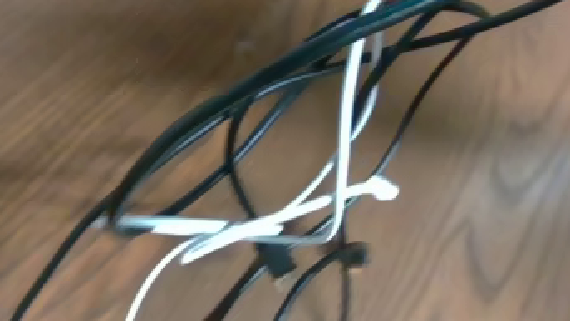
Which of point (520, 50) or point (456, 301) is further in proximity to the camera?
point (520, 50)

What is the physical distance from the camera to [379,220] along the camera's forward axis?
0.401 meters

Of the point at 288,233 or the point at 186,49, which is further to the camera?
the point at 186,49

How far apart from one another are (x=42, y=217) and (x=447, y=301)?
0.929 feet

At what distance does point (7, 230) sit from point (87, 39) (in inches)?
5.59

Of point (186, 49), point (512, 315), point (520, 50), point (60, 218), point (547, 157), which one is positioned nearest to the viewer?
point (60, 218)

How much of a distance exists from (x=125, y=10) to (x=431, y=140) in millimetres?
263

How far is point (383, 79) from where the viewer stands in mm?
466

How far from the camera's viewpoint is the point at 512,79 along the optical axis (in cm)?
54.9

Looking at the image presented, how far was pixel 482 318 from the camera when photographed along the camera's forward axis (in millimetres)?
405

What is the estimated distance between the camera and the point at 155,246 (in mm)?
315

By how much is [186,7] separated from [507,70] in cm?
32.6

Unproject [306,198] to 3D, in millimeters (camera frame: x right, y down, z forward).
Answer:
(14, 27, 379)

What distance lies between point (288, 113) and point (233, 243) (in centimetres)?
11.4

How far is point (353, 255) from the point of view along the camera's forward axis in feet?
1.236

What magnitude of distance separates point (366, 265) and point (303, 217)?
0.056 m

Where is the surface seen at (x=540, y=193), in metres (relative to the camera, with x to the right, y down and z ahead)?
(0.223, 0.030, 0.494)

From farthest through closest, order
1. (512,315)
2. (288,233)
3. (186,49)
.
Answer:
1. (512,315)
2. (186,49)
3. (288,233)

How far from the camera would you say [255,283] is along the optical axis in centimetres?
33.5

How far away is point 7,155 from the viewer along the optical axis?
29.8 centimetres

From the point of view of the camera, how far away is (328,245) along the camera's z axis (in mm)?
371

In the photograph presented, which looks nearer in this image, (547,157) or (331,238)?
(331,238)

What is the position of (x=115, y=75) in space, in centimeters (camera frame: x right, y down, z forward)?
(-11.3, -5.6, 35.2)
